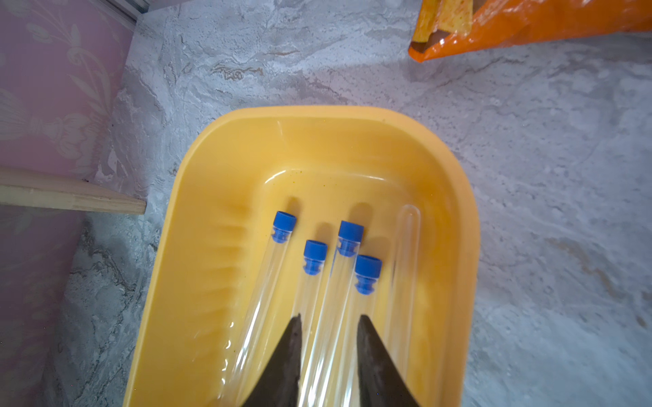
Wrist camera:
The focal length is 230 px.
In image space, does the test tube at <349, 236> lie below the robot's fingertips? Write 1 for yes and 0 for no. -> 0
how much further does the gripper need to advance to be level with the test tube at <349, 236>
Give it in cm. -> 6.1cm
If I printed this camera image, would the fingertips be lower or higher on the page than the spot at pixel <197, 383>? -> higher
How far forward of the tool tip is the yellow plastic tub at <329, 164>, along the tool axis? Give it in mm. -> 99mm
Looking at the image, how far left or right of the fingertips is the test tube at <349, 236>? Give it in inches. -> 0.6in right
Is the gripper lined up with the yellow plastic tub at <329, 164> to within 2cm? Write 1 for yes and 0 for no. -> 0
